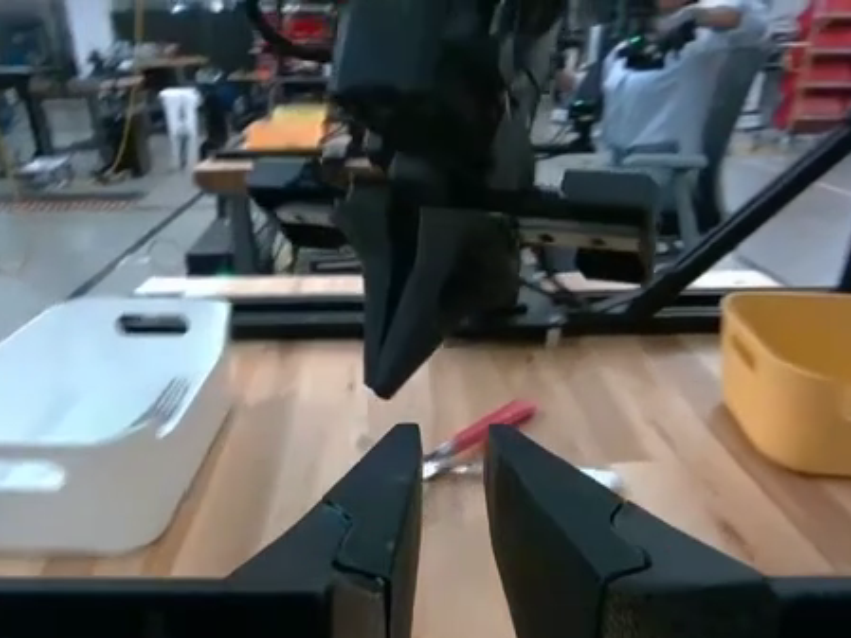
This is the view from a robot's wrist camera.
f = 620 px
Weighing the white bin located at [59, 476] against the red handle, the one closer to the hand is the white bin.
